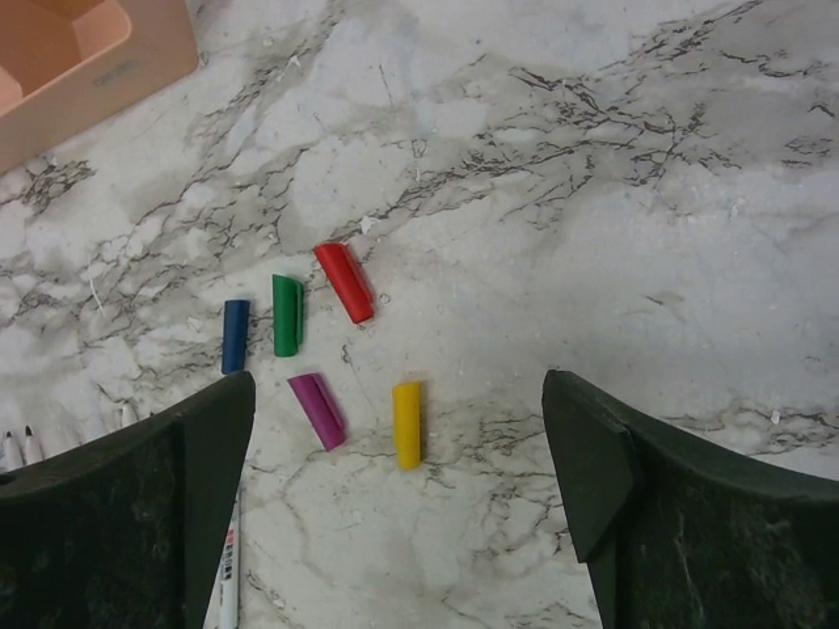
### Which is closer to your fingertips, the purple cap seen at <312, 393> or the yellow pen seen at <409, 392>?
The yellow pen.

